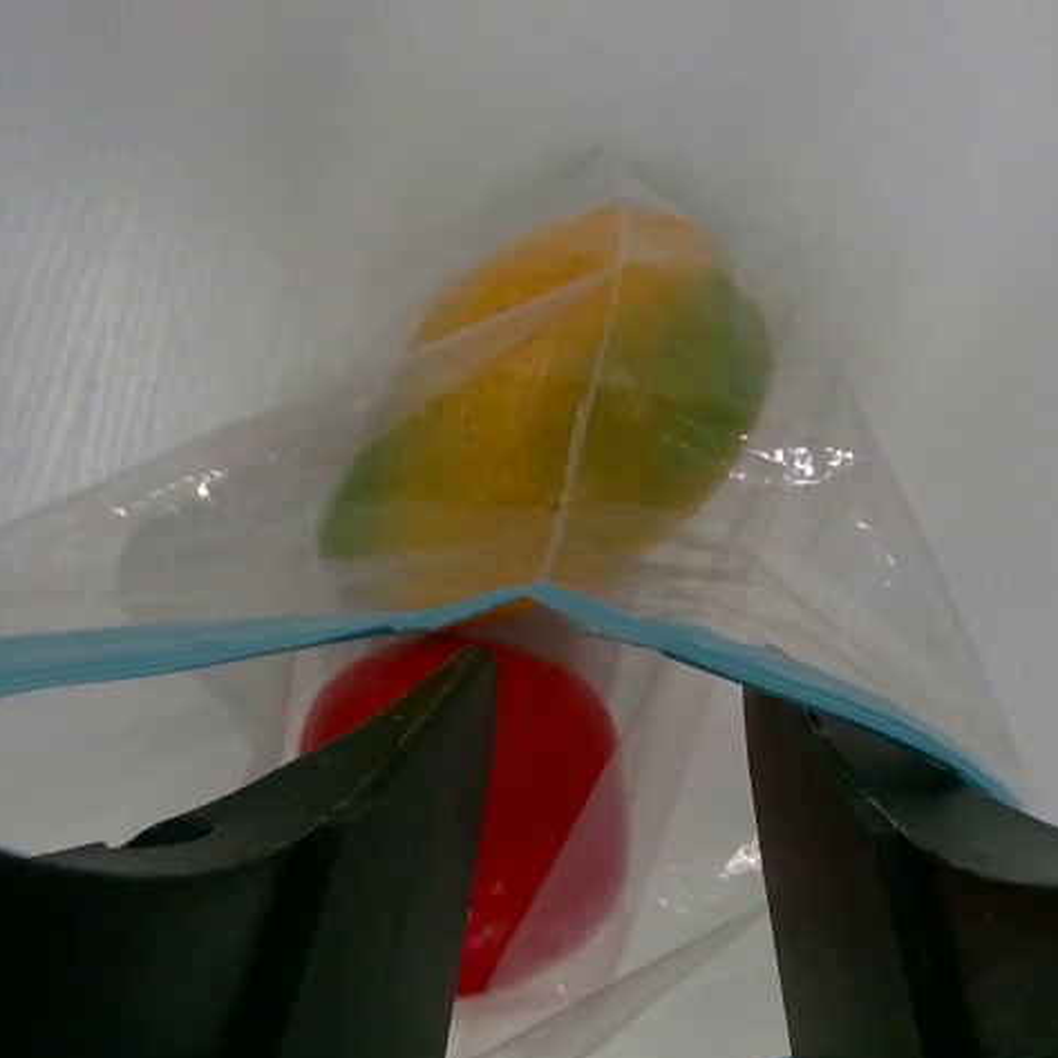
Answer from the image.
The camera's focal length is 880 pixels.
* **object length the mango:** 0.121 meters
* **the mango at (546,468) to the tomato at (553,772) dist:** 0.064 meters
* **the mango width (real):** 0.080 meters
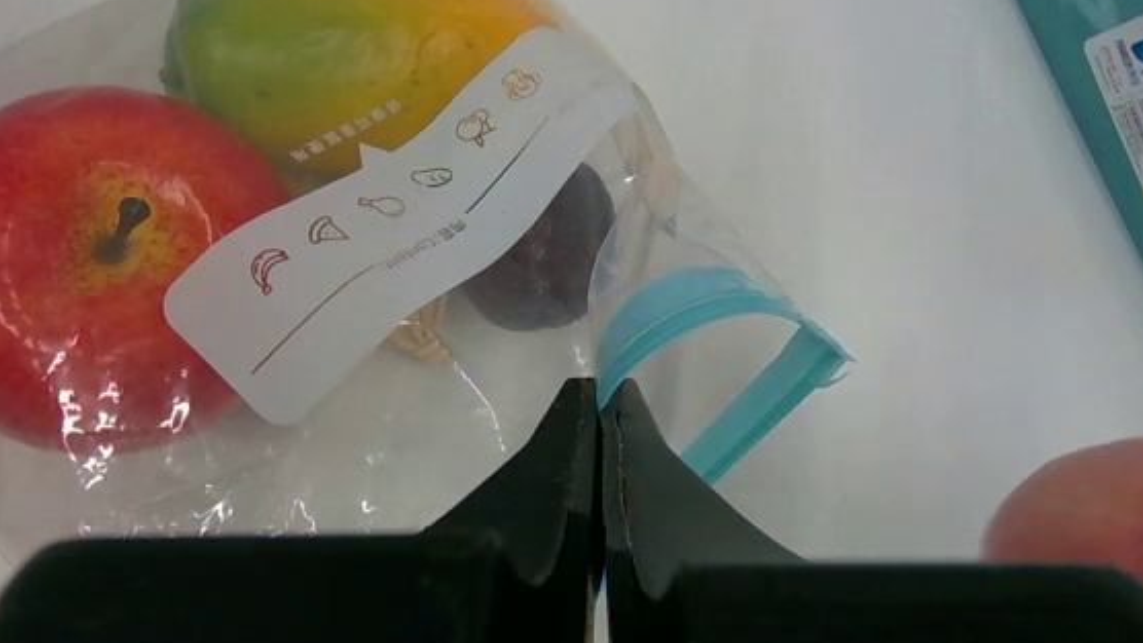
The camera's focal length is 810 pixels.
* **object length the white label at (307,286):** 0.110 meters
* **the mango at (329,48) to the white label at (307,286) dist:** 0.061 meters
